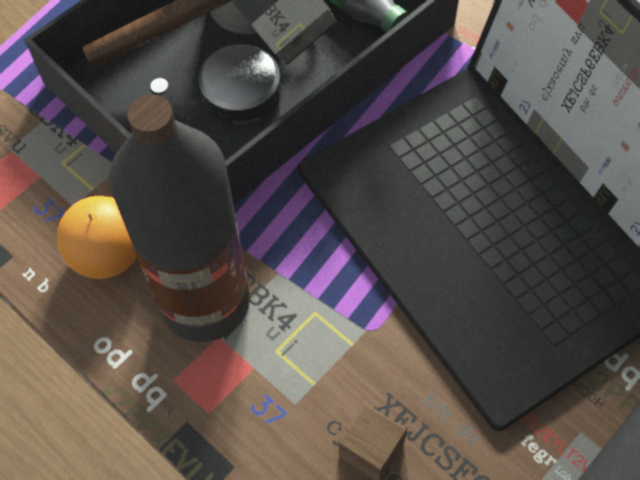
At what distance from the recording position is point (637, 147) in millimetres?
873

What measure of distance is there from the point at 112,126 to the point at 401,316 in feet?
1.105

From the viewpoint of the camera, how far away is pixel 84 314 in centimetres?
92.0

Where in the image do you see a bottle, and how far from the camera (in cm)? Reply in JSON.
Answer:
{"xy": [181, 222], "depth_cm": 70.0}

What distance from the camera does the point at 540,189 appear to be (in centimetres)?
96.2

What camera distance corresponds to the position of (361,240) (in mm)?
939

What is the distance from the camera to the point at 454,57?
1.056m

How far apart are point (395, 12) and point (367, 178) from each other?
19.4 centimetres

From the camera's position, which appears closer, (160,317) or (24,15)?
(160,317)

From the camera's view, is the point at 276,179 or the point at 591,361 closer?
the point at 591,361

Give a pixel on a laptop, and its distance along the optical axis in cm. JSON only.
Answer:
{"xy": [508, 202], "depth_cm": 95.6}

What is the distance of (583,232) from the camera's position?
0.940 meters

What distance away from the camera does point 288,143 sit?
3.184 feet

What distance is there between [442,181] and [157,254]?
34.2cm

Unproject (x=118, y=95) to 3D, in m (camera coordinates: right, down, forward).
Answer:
(-0.218, -0.156, 1.035)

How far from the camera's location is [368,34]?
106.9 centimetres

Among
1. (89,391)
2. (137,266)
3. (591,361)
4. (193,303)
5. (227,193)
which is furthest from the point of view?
(89,391)

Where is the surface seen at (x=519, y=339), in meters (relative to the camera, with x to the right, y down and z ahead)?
(0.185, 0.092, 0.889)

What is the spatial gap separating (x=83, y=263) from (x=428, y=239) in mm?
330
